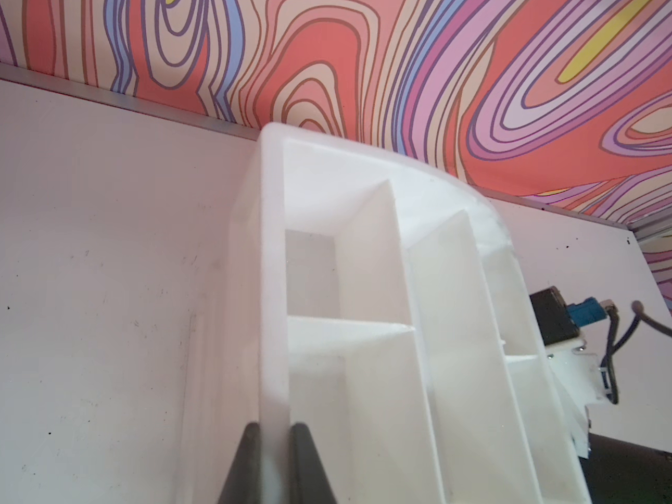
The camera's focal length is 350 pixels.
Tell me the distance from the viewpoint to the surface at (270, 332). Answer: 10.6 cm
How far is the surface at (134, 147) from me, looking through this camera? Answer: 37.7 cm
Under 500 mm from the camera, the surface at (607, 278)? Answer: No
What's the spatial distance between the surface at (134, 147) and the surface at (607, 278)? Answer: 78.0 cm
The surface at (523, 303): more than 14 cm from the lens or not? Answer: Yes
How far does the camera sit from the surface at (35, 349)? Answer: 26.4 cm
